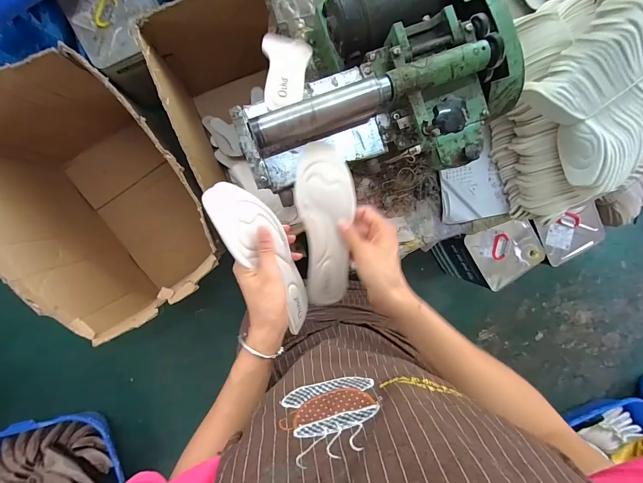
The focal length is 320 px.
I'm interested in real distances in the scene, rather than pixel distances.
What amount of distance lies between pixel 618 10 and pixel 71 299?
1.315m

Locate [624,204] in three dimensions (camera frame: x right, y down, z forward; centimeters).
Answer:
(134.9, -16.6, 140.0)

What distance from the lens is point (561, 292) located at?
5.064 ft

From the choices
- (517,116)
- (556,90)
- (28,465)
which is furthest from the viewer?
(28,465)

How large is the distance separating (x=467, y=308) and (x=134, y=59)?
156.3 cm

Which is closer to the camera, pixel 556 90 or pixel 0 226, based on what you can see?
pixel 556 90

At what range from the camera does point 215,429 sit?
0.320 meters

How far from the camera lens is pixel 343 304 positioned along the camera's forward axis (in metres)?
0.510

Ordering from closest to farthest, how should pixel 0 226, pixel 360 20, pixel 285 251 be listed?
pixel 285 251
pixel 360 20
pixel 0 226

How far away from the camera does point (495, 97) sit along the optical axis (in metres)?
0.454

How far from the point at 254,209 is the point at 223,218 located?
1.60 inches

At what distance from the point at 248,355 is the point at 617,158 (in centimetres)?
64.7

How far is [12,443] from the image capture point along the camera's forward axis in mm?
1202

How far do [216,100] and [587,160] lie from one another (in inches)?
49.79

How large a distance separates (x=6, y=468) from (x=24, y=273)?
95.5 centimetres

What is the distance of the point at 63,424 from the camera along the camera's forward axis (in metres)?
1.231

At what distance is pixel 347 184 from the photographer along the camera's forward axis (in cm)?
39.8

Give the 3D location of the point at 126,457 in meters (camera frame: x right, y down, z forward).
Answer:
(-0.811, 0.900, 1.312)

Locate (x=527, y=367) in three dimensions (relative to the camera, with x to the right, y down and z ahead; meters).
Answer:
(0.966, 0.590, 1.473)

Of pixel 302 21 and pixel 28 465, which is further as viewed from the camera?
pixel 28 465

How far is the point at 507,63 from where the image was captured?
0.435 metres

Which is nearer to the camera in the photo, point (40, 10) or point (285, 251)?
point (285, 251)

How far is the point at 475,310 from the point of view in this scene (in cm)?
144.8
